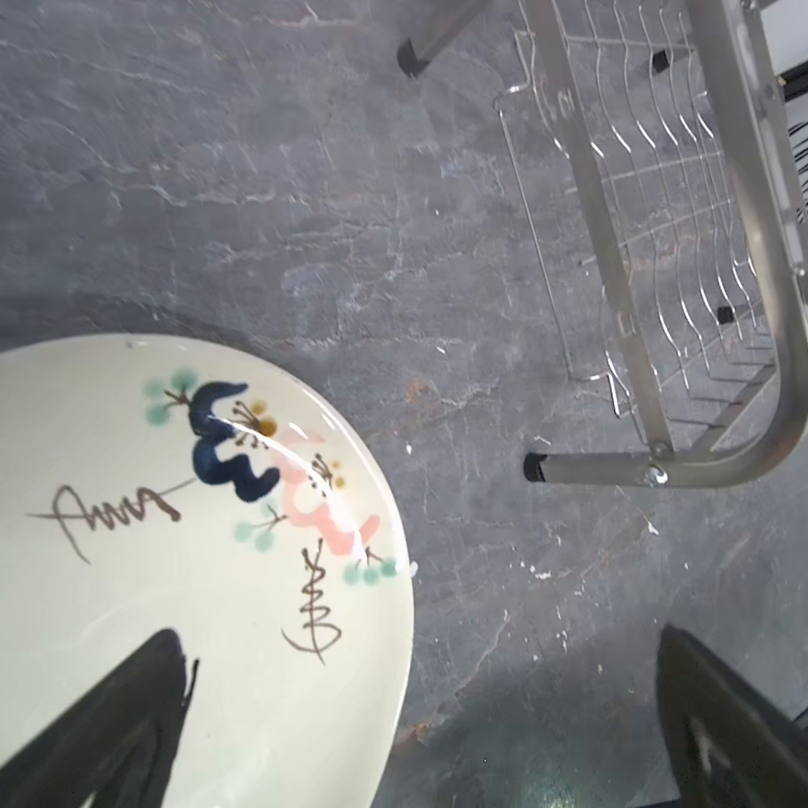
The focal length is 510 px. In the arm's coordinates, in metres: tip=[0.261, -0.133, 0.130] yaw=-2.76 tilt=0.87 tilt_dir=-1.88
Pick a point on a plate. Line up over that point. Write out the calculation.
Plate: pixel (94, 546)
Spot straight below the gripper: (219, 555)
Error right in the picture ≈ -0.040 m
Error up in the picture ≈ 0.007 m
Picture right, in the arm's axes = (cos(yaw), sin(yaw)) = (cos(-2.76), sin(-2.76)) = (-0.928, -0.372)
Picture up, in the arm's axes = (-sin(yaw), cos(yaw)) = (0.372, -0.928)
Move = error right * picture right + error up * picture up = -0.040 * (-0.928, -0.372) + 0.007 * (0.372, -0.928) = (0.040, 0.008) m
New position = tip + move = (0.261, -0.133) + (0.040, 0.008) = (0.301, -0.125) m
Length of the move = sqrt(0.040^2 + 0.008^2) = 0.041 m
Lined up before moving (within 0.02 m)? 0.041 >= 0.02, so no
